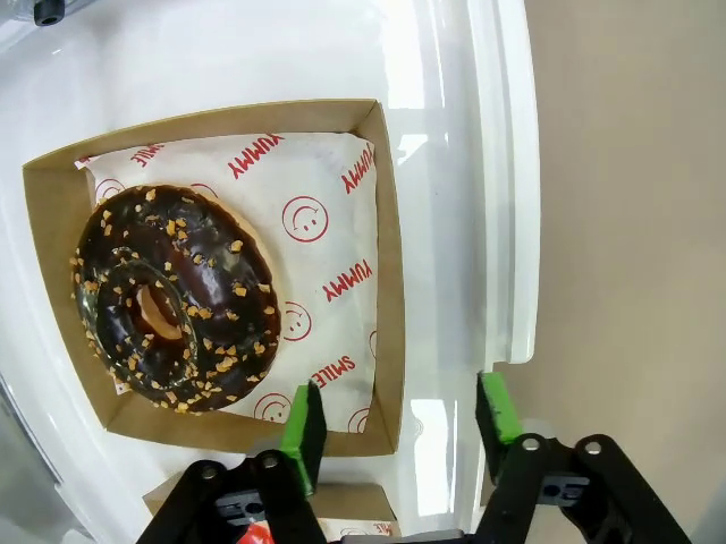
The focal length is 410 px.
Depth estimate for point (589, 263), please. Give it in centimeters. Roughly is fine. 16 cm
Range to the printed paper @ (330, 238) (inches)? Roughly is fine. 6 in
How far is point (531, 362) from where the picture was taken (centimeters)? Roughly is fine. 18 cm
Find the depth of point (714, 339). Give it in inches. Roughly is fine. 7 in
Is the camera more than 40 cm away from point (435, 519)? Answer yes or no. No
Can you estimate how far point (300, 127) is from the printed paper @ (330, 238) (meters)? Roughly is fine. 0.04 m
